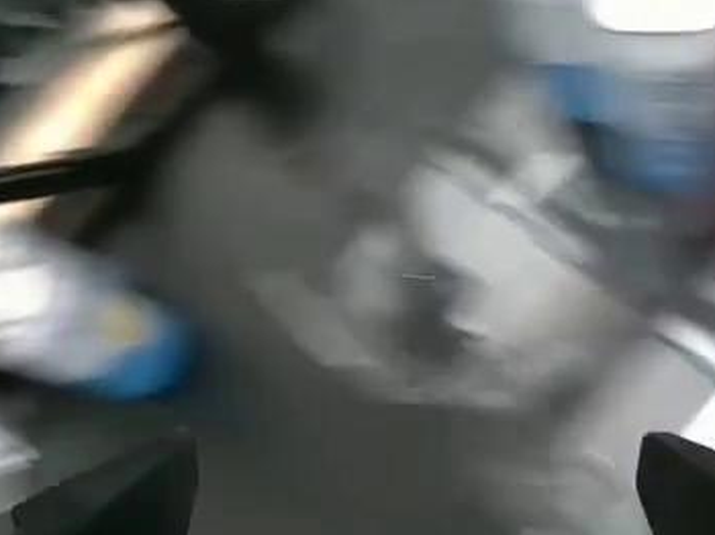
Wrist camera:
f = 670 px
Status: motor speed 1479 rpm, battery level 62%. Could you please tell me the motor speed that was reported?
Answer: The reported motor speed is 1479 rpm.
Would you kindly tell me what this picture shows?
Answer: It is a very blurry view of a grey surface with whitish, crumpled-looking shapes in the middle and some blue and white items at the sides.
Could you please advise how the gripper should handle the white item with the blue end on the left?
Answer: Wait for a clearer view, then grip gently.
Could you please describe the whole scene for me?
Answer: The image is heavily blurred, so few details can be made out. Pale, whitish shapes lie over a grey background, with a white and blue item on the left and something blue at the upper right. Dark gripper fingers show at the two lower corners, and there is a bright white patch at the top right.
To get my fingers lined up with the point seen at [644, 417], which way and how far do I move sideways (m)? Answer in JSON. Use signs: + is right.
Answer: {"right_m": 0.131}
